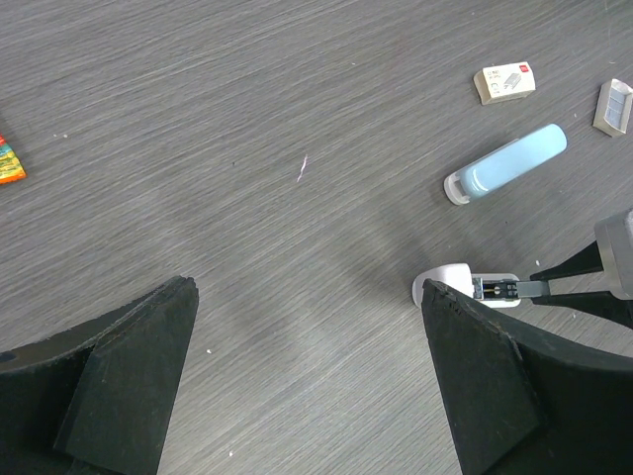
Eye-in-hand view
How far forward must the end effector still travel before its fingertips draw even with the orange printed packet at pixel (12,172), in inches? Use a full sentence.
In the gripper's forward direction, the gap from the tips to the orange printed packet at pixel (12,172) measures 4.6 in.
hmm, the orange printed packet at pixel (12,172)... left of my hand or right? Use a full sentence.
Aligning the TCP with the orange printed packet at pixel (12,172) requires a shift to the left.
